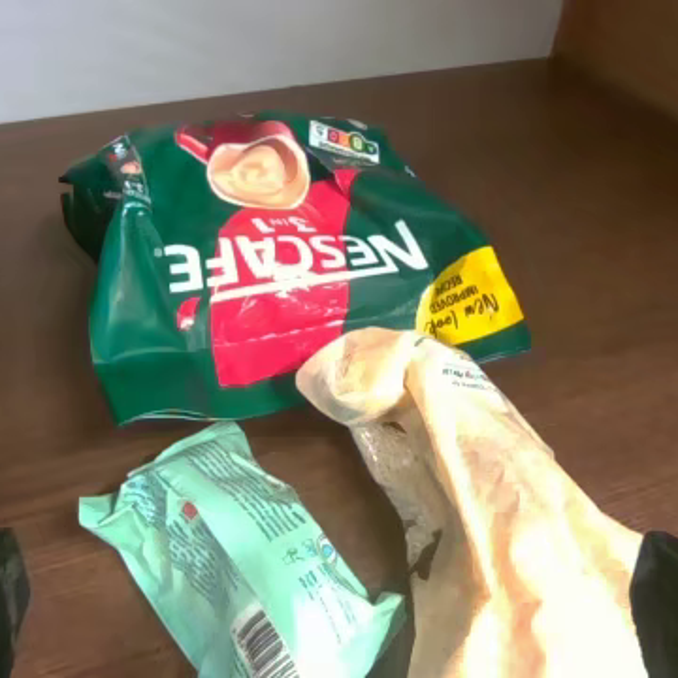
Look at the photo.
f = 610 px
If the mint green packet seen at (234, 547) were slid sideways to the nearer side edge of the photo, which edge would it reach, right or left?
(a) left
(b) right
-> (a)
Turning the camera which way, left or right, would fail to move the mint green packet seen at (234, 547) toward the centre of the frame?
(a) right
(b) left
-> (a)
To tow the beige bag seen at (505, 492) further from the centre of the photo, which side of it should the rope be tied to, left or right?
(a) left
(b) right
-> (b)
